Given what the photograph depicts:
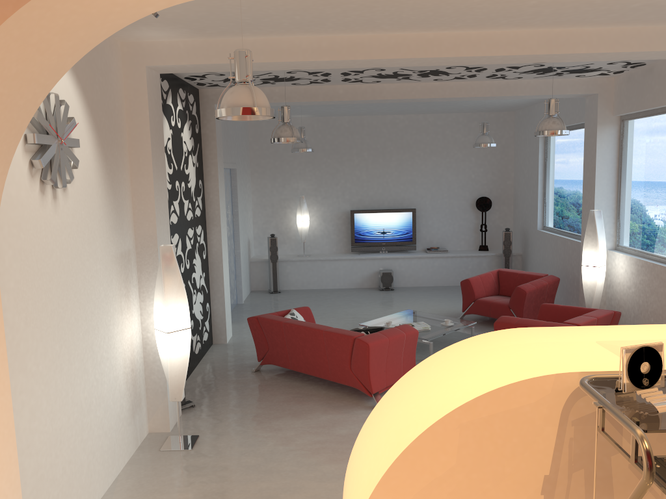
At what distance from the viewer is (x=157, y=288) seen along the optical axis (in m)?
4.91

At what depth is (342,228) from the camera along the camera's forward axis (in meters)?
12.2

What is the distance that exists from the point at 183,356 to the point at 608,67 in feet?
19.0

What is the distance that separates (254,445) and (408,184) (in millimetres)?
8015

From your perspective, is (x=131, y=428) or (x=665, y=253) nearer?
(x=131, y=428)

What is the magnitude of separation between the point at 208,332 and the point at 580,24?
18.8 ft

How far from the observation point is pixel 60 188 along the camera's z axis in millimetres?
3687

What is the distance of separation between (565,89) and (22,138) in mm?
6674

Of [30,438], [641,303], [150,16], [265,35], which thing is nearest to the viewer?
[30,438]

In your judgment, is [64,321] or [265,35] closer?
[64,321]

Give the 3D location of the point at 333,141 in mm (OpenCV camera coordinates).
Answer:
(20, -2237, 11988)

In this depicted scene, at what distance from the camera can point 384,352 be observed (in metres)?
5.83

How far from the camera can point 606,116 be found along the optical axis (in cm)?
769

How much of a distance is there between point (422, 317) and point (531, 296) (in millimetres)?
1575

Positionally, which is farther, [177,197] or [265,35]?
[177,197]

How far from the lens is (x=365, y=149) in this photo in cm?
1200

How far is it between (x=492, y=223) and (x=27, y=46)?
1125cm

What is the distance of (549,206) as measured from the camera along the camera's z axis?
10.4 m

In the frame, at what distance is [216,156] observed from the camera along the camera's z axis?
7790 millimetres

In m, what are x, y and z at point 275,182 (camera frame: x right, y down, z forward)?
(-1.21, -1.41, 12.11)

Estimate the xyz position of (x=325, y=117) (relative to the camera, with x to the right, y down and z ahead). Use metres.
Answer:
(-0.15, -2.74, 11.92)

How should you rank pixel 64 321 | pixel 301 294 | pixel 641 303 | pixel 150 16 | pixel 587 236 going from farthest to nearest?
pixel 301 294, pixel 587 236, pixel 641 303, pixel 150 16, pixel 64 321

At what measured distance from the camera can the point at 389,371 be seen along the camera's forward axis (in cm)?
598
